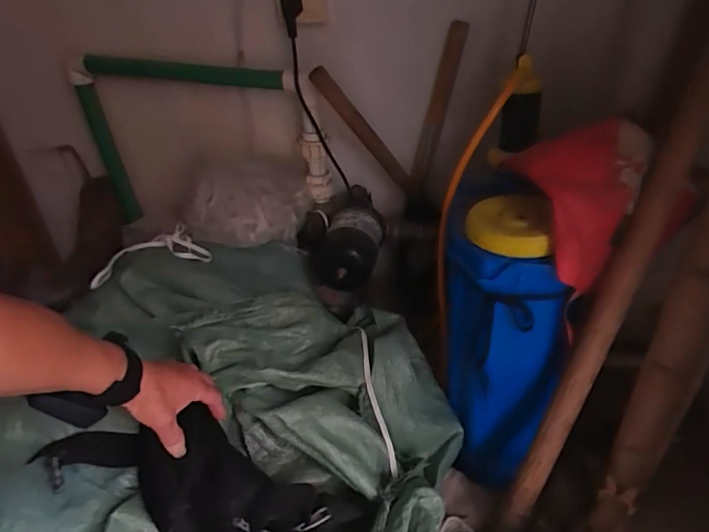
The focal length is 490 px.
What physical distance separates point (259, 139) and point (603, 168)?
67.7 cm

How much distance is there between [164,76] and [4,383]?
2.484ft

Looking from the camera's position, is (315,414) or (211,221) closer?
(315,414)

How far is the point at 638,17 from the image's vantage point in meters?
0.781

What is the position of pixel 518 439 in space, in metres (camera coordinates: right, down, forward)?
(0.236, 0.250, 0.677)

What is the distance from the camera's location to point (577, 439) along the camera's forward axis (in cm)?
78.0

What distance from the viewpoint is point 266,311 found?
2.400 ft

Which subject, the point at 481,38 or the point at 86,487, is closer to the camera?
the point at 86,487

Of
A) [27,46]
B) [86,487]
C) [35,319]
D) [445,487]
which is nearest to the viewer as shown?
[35,319]

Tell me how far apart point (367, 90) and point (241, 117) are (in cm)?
26.7

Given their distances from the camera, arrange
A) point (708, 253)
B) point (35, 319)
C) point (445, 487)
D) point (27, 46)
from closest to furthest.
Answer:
point (35, 319)
point (708, 253)
point (445, 487)
point (27, 46)

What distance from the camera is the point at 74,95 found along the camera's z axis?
101.9cm

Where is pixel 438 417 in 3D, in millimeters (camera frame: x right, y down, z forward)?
(127, 227, 718)

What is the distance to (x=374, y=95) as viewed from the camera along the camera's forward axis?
3.425 ft

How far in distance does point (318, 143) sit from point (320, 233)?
16.9cm

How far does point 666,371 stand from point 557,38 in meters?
0.586

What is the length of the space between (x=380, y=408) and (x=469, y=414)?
0.126 m

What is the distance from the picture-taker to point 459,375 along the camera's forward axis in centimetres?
68.9

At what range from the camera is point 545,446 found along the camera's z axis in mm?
580

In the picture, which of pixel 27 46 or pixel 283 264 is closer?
pixel 283 264

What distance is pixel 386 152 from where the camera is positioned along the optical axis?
0.889m

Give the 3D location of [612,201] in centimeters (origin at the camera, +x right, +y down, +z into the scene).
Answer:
(27.8, -7.0, 49.9)

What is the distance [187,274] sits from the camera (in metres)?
0.803
